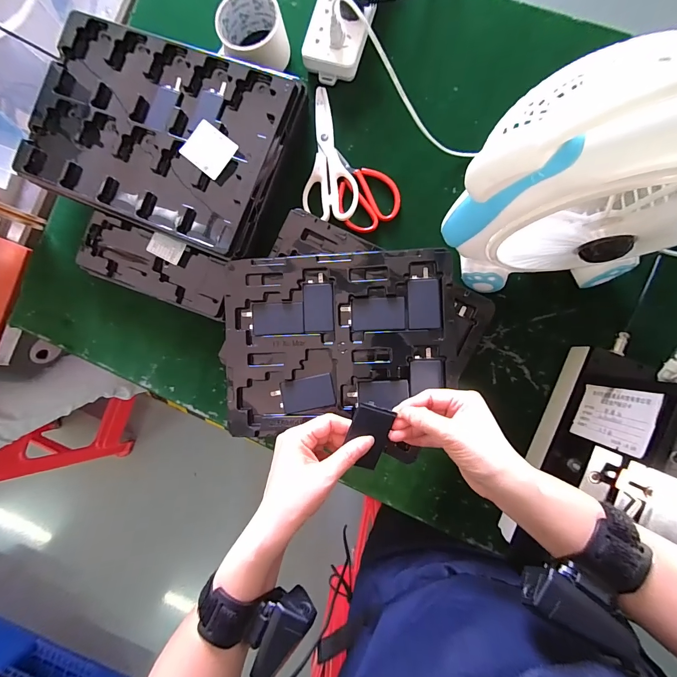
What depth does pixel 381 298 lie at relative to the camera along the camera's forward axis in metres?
0.409

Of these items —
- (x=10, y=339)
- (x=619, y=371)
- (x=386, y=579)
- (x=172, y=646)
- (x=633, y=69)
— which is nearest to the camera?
(x=633, y=69)

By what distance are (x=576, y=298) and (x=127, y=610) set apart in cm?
181.5

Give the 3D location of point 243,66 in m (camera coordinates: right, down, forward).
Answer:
(-0.117, -0.333, 0.413)

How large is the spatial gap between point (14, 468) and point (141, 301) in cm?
80.3

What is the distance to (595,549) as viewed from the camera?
0.241 meters

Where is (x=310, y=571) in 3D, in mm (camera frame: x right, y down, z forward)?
(-88, 733, 1064)

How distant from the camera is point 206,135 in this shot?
1.367ft

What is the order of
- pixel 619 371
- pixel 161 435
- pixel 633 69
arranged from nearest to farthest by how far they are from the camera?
pixel 633 69 → pixel 619 371 → pixel 161 435

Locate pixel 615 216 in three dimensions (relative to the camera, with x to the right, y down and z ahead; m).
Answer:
(0.239, -0.105, 0.291)

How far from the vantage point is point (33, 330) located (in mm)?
521

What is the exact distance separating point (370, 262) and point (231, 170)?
0.680ft

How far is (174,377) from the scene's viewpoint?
19.57 inches

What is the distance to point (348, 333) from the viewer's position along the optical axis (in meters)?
0.411

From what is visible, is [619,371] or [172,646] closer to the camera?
[172,646]

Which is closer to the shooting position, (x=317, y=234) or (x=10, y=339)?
(x=317, y=234)

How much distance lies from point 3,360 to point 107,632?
1293mm

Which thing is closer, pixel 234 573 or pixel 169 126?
pixel 234 573

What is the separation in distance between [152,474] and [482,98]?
1.609 metres

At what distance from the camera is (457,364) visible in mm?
398

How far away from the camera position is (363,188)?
464 mm

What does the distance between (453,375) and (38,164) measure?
62.1 centimetres

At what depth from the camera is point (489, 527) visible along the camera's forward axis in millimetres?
442
